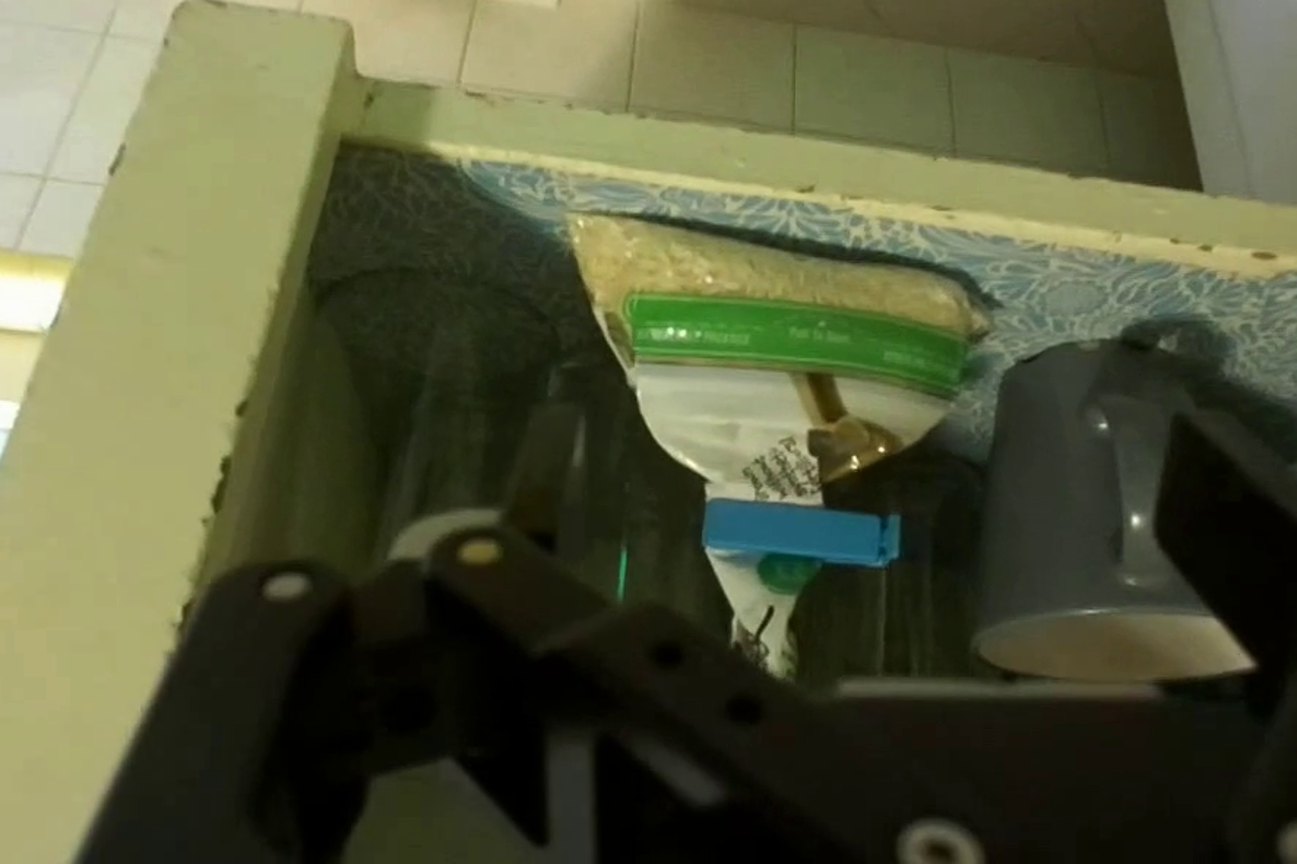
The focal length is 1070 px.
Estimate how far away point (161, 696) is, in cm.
9.3
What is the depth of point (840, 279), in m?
0.32
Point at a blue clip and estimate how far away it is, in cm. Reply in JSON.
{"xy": [821, 532], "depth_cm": 31.1}
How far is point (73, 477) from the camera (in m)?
0.22
